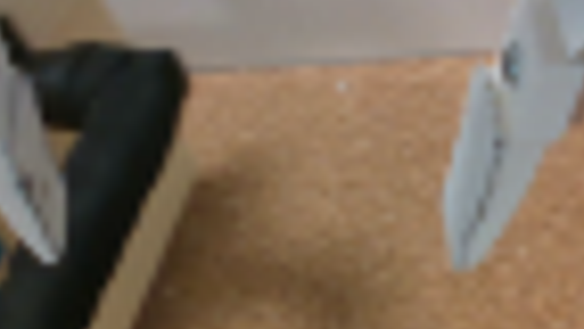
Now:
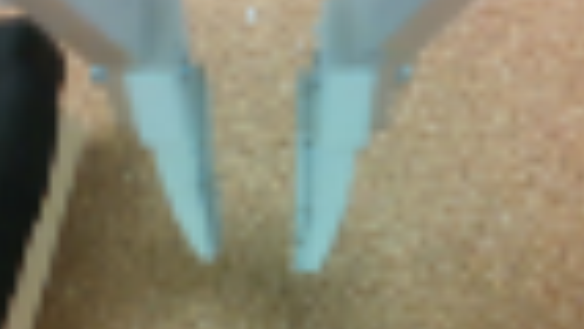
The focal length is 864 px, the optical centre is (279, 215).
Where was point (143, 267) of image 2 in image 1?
[231, 274]
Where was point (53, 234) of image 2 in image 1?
[160, 246]
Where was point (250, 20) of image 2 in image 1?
[339, 92]
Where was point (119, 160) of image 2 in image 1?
[222, 193]
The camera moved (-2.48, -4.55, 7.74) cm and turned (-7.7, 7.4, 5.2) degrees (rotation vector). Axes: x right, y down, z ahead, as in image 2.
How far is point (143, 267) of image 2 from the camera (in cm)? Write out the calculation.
In image 1: (231, 274)
Lens distortion: small
With the camera's turn undone = (231, 274) rotated by (7.7, -7.4, -5.2) degrees = (118, 167)
Shift in y = 167 - 267 = -100 px
Pixels from centre = 167 - 215 = -48 px
Depth = (focal length * move down - pixels from centre * move ahead) / shift = (864 * (-4.55) - (-48) * 7.74) / (-100) = (-3931.2 - (-371.52)) / (-100) = -3559.68 / (-100) = 35.6 cm
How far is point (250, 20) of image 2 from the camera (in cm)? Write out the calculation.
In image 1: (339, 92)
Lens distortion: small
With the camera's turn undone = (339, 92) rotated by (7.7, -7.4, -5.2) degrees = (210, -30)
Shift in y = -30 - 20 = -50 px
Pixels from centre = -30 - 215 = -245 px
Depth = (focal length * move down - pixels from centre * move ahead) / shift = (864 * (-4.55) - (-245) * 7.74) / (-50) = (-3931.2 - (-1896.3)) / (-50) = -2034.9 / (-50) = 40.7 cm
